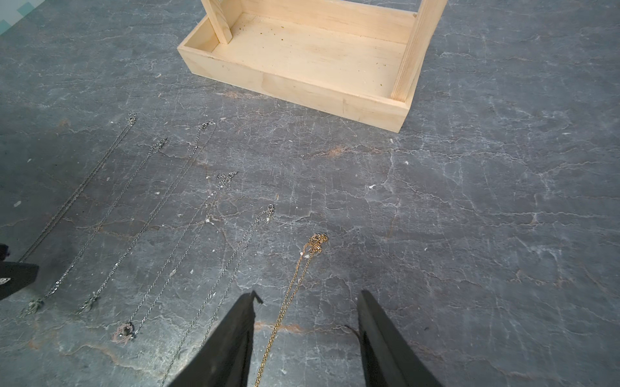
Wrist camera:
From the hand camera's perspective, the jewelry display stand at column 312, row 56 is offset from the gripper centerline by 10.6cm up.
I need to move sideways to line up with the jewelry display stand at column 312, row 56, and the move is 0.7cm to the right.
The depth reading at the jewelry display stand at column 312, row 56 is 31.6cm.
